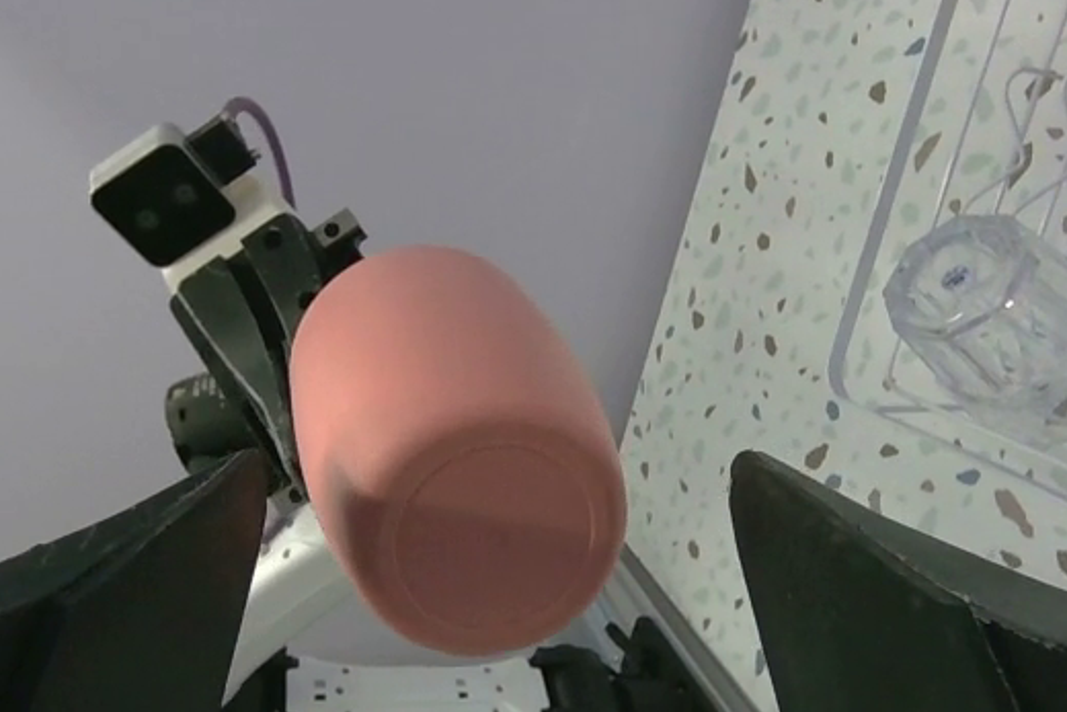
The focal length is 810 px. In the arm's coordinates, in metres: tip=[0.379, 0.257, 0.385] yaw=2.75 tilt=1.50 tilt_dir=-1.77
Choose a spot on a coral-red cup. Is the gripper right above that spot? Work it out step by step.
Coral-red cup: pixel (458, 448)
Where the gripper would land: (496, 464)
Offset right in the picture ≈ 0.006 m (measured parallel to the ground, though from here the point appears left of the landing spot)
Offset up in the picture ≈ -0.001 m
Picture right, in the arm's axes = (cos(yaw), sin(yaw)) = (cos(2.75), sin(2.75)) = (-0.924, 0.382)
Picture up, in the arm's axes = (-sin(yaw), cos(yaw)) = (-0.382, -0.924)
Move = offset right * picture right + offset up * picture up = 0.006 * (-0.924, 0.382) + (-0.001) * (-0.382, -0.924) = (-0.005, 0.003) m
New position = tip + move = (0.379, 0.257) + (-0.005, 0.003) = (0.374, 0.260) m
Length of the move = sqrt((-0.005)^2 + 0.003^2) = 0.006 m
Lined up (within 0.02 m)? 0.006 < 0.02, so yes
